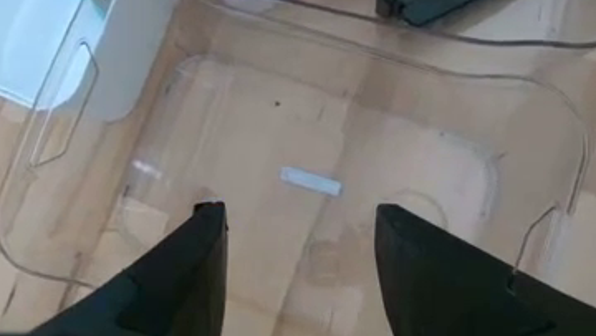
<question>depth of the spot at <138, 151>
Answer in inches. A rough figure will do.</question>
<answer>Its depth is about 15 in.</answer>
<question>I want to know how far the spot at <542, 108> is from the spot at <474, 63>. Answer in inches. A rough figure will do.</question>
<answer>2 in</answer>
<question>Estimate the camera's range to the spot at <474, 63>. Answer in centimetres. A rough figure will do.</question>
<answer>Roughly 35 cm.</answer>
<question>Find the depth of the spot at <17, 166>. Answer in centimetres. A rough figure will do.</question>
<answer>Roughly 39 cm.</answer>
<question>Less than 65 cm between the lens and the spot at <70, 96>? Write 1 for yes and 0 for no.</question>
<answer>1</answer>
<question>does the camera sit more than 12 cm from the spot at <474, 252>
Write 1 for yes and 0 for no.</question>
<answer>0</answer>
